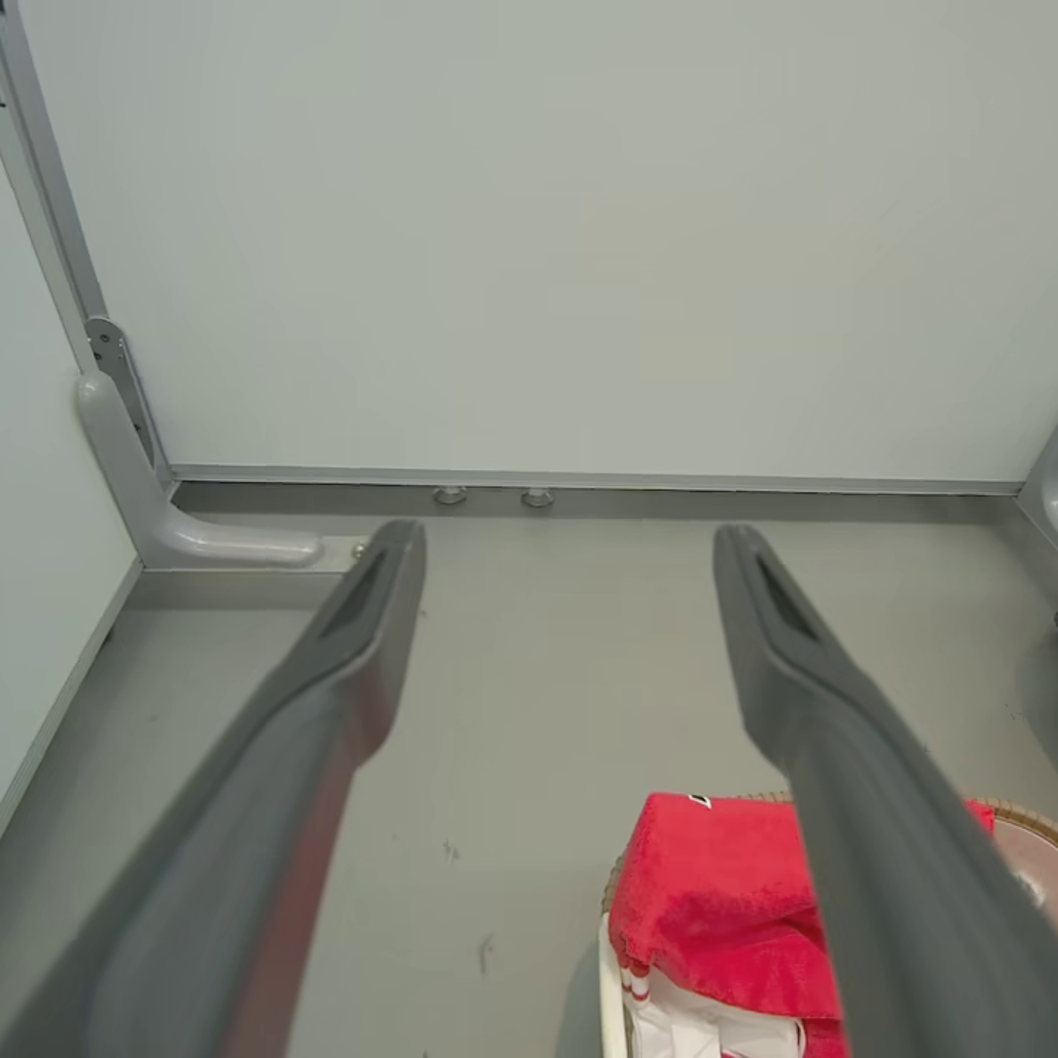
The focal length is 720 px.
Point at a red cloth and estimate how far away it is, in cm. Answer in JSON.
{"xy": [714, 920], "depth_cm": 33.5}
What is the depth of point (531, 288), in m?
0.67
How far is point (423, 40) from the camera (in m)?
0.53
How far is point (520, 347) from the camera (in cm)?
70.4
